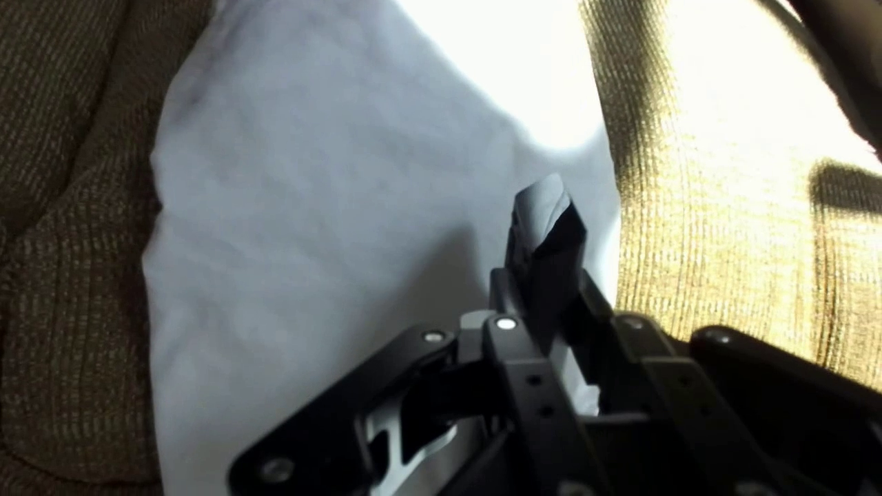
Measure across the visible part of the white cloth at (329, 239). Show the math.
Physical size: about 18.7 cm
Opposite edges: (146, 253), (618, 218)
Apparent size = sqrt((618 - 146)^2 + (253 - 218)^2) = 473 px
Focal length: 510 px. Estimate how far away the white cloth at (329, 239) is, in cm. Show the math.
Depth = focal length * physical size / apparent size = 510 * 18.7 / 473 = 20.2 cm
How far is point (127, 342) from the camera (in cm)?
18.6
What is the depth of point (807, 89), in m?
0.306
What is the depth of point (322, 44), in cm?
20.9
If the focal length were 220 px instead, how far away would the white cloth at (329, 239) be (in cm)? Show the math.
Depth = focal length * physical size / apparent size = 220 * 18.7 / 473 = 8.7 cm
